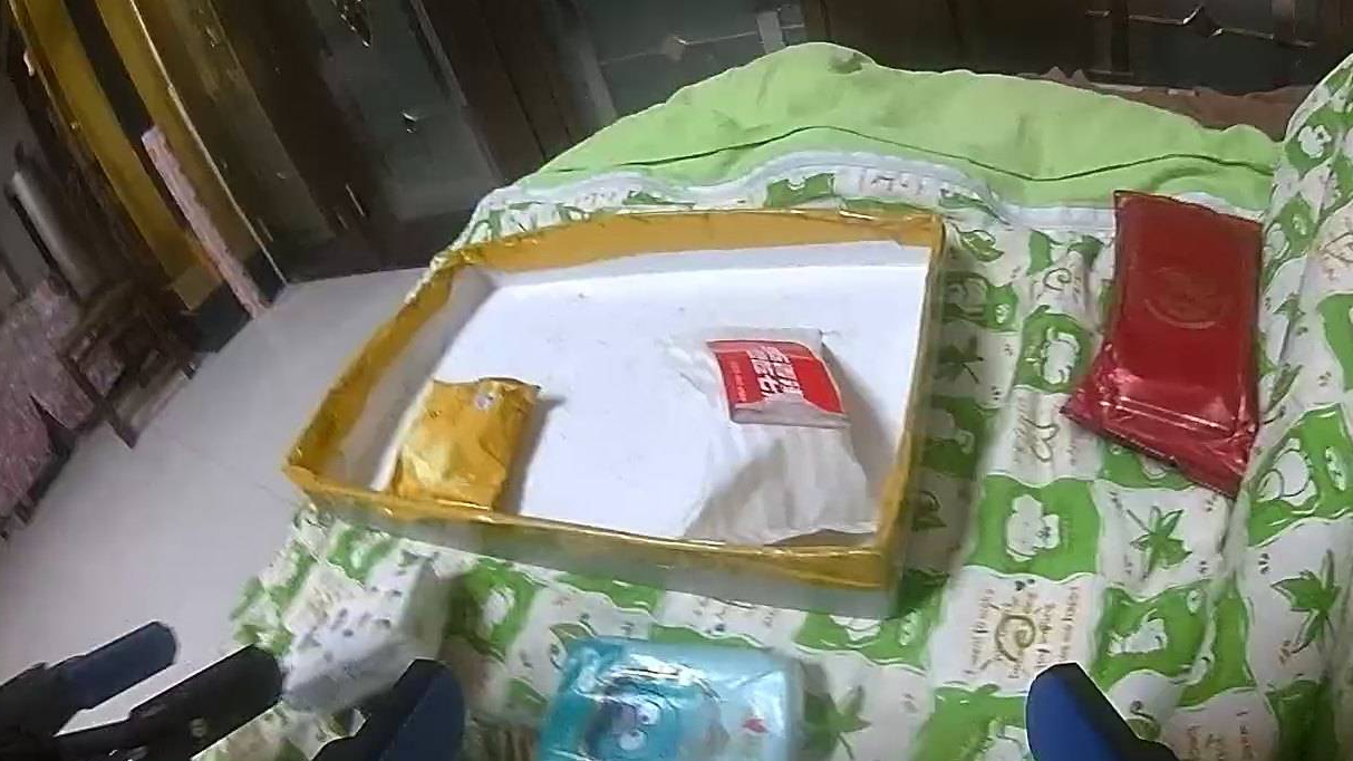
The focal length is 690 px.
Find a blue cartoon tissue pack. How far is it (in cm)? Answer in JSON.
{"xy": [665, 740], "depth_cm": 18.9}
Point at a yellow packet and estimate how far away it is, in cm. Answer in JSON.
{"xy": [461, 439], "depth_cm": 28.9}
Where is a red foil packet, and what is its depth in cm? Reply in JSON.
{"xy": [1173, 331], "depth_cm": 23.0}
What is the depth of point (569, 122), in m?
1.249
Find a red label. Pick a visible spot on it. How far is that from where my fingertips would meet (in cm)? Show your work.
Where the fingertips would meet: at (750, 654), depth ≈ 12.9 cm
Red label: at (779, 394), depth ≈ 23.0 cm
Ahead = object depth - fingertip depth = 23.0 - 12.9 = 10.1 cm
Right of the fingertips ≈ 1.0 cm
Down from the fingertips ≈ -6.1 cm
Distance = sqrt(ahead^2 + right^2 + down^2) = sqrt(10.1^2 + 1.0^2 + (-6.1)^2) = 11.8 cm
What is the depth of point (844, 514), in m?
0.216
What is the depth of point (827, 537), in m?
0.216
